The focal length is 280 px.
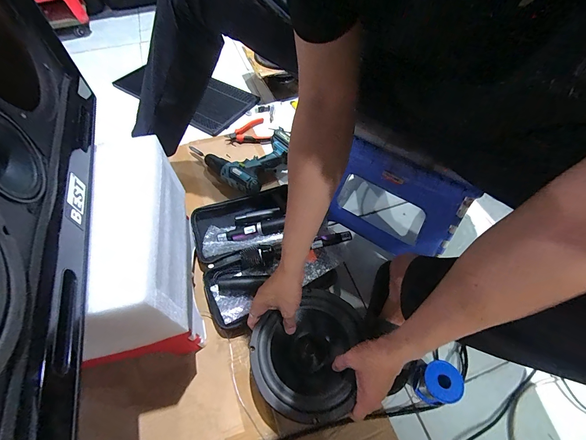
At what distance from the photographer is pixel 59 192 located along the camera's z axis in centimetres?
34.8

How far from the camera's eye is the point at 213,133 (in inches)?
36.79

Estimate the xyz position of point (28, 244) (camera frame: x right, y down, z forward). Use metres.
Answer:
(-0.260, 0.024, 0.279)

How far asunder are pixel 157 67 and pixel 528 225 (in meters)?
0.666

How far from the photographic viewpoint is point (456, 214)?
1.626 feet

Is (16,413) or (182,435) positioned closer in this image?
(16,413)

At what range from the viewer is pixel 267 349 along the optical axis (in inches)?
19.21

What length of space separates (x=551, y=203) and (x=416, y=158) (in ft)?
0.822

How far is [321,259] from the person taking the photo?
0.623 metres

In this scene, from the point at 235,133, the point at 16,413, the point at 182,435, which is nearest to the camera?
the point at 16,413

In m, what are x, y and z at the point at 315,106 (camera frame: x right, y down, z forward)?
(0.031, -0.153, 0.386)

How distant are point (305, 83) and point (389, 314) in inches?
16.08

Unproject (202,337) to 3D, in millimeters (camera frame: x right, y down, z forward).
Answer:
(-184, 237, 577)

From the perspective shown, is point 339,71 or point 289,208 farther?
point 289,208

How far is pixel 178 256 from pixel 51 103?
28.7 centimetres

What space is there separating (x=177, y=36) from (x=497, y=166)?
0.579m

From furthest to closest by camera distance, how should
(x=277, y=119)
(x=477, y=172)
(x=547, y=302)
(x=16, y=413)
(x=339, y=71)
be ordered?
(x=277, y=119) → (x=477, y=172) → (x=339, y=71) → (x=547, y=302) → (x=16, y=413)

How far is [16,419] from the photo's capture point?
0.714 feet

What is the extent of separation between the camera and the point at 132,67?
1.476 m

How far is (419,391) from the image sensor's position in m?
0.517

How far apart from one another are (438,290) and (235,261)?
41.4 cm

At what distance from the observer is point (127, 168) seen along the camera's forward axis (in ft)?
4.355

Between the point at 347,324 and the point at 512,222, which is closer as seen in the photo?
the point at 512,222
